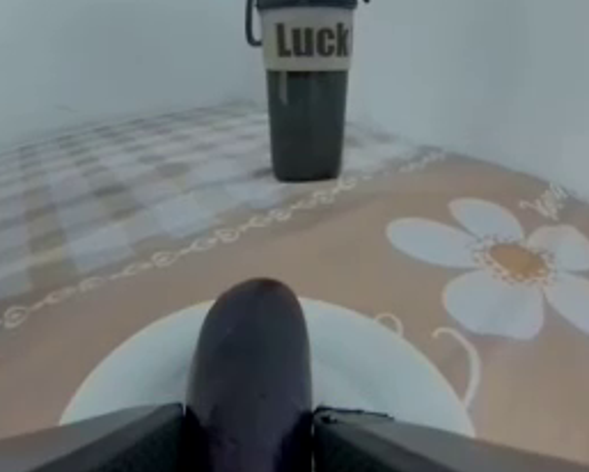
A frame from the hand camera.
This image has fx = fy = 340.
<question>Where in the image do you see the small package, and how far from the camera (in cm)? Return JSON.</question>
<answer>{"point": null, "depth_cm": null}</answer>
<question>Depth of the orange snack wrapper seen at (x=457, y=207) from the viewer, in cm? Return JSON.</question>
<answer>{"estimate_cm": null}</answer>
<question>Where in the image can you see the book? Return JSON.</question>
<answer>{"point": null}</answer>
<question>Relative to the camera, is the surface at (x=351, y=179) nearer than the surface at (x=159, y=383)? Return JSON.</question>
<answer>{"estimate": false}</answer>
